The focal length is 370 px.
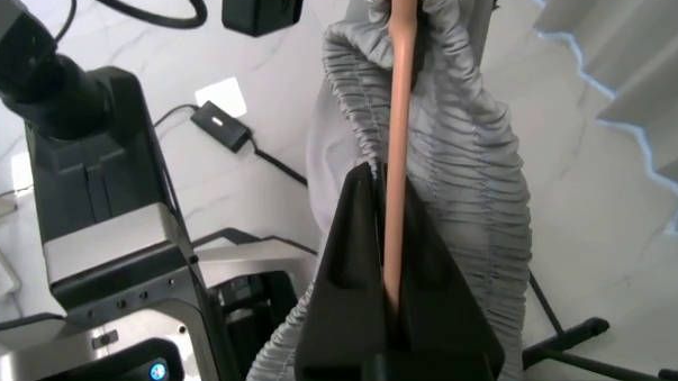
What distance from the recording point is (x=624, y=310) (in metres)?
1.020

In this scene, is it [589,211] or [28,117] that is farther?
[589,211]

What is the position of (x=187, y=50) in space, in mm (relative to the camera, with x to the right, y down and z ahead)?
(-588, -544, 1398)

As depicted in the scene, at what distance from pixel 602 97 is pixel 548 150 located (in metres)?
0.290

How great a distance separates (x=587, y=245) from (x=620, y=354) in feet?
0.990

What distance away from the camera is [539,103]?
122.3 centimetres

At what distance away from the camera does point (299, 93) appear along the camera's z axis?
1318 mm

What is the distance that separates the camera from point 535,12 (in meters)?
1.333

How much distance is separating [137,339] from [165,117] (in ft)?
3.484

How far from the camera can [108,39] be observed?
4.713 ft

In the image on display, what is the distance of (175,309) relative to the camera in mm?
432

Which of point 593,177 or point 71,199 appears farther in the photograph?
point 593,177

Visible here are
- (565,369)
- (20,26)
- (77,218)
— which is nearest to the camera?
(20,26)

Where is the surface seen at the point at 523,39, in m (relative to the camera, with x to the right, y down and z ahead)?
(0.670, -0.549, 1.302)

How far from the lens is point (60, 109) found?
41.7 centimetres

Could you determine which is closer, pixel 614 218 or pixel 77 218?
pixel 77 218

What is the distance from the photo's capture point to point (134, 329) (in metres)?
0.421

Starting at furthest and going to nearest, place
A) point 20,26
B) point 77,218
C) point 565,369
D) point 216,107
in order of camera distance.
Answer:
point 216,107, point 565,369, point 77,218, point 20,26

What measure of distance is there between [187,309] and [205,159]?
35.50 inches

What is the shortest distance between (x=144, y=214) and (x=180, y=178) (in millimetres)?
855

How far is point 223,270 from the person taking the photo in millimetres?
873

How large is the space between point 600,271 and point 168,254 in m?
1.162

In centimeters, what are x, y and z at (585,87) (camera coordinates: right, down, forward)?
(84.9, -35.7, 123.2)
